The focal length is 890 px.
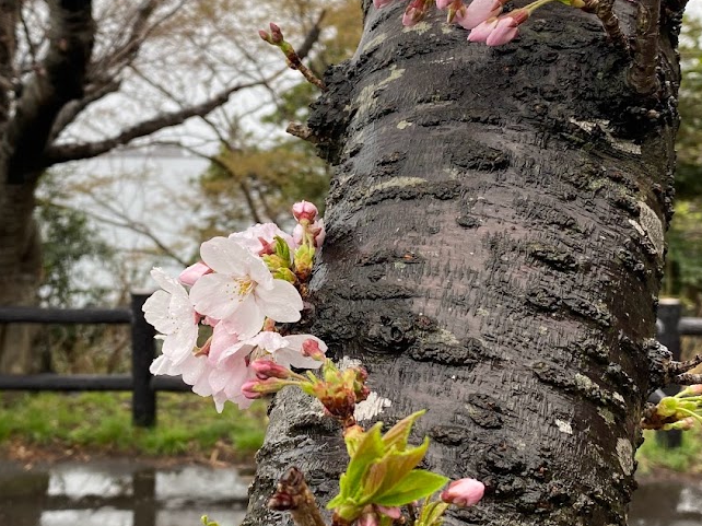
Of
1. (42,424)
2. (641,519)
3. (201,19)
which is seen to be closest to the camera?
(641,519)

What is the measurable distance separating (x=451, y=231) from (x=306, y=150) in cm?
750

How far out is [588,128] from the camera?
2.54 feet

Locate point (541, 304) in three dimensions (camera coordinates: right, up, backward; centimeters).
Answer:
(15, -3, -68)

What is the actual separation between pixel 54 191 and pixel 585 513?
961 cm

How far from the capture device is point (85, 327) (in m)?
9.57

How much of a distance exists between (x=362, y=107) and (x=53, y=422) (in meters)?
5.63

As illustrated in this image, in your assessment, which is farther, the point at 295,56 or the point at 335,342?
the point at 295,56

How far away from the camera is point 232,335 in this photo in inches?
27.4

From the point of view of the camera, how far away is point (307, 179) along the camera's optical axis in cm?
789

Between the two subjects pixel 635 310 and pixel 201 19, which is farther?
pixel 201 19

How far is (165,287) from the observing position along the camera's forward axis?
76 cm

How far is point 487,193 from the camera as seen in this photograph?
0.73 meters

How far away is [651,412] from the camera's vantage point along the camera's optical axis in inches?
34.1

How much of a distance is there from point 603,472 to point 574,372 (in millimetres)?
76

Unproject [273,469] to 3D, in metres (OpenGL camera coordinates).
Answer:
(-0.06, -0.16, -0.67)

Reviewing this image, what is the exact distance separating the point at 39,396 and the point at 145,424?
50.2 inches

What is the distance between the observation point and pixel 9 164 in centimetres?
609

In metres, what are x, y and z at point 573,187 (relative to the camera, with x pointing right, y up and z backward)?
(0.18, 0.06, -0.74)

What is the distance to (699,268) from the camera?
8.67 m

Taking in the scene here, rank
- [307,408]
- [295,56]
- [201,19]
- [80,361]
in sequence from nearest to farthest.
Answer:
[307,408]
[295,56]
[201,19]
[80,361]

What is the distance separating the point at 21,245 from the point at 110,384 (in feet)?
5.05
